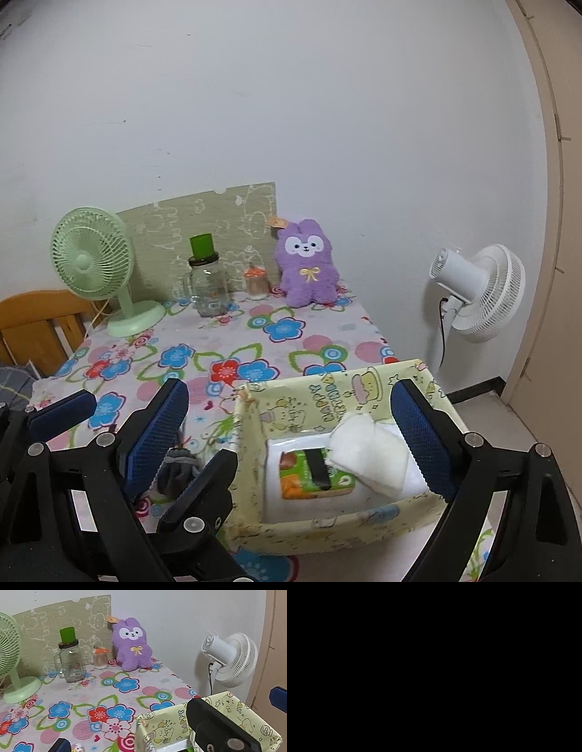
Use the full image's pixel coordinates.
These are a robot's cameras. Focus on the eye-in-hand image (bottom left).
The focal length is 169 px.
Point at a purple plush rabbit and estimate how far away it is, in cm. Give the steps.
Pixel: (131, 645)
Edge pixels: (115, 649), (147, 641)
Apparent span = sqrt((147 - 115)**2 + (649 - 641)**2) = 33 px
True span ~ 12.3 cm
Depth = focal length * true span / apparent span = 169 * 12.3 / 33 = 63.0 cm
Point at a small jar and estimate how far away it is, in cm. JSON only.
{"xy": [101, 659], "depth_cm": 62.8}
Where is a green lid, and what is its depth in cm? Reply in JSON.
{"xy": [67, 635], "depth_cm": 49.3}
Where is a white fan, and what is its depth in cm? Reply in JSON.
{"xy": [234, 659], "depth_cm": 69.6}
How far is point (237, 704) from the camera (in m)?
0.278
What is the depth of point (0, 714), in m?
0.417
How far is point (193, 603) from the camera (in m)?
0.719
